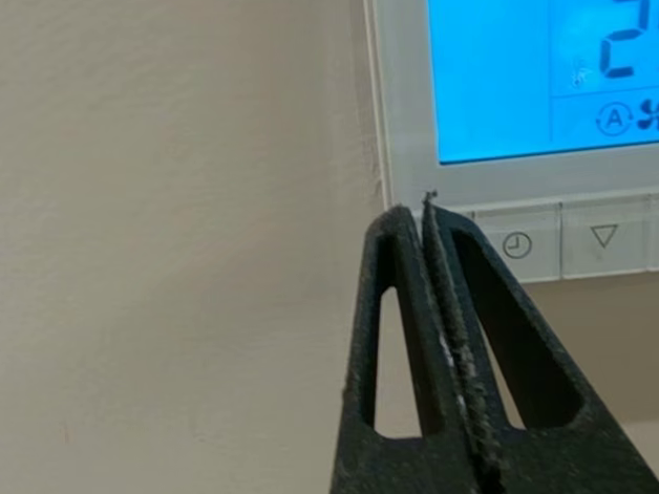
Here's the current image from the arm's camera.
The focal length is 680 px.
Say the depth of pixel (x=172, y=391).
about 15.1 centimetres
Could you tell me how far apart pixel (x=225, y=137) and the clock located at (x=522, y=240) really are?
about 6.0 centimetres
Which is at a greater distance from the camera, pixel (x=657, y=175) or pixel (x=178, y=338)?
pixel (x=178, y=338)
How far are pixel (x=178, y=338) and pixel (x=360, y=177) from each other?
about 5.3 centimetres
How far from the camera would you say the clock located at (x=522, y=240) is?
about 12.2 centimetres
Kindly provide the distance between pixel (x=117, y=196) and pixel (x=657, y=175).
about 10.3 centimetres
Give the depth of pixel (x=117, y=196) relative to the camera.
about 13.8 centimetres
